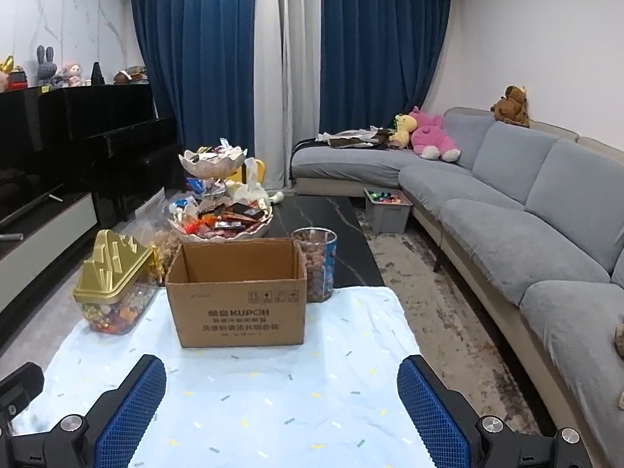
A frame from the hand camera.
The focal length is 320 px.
The real-world width of the cardboard box at 232,294 is close to 227 millimeters.
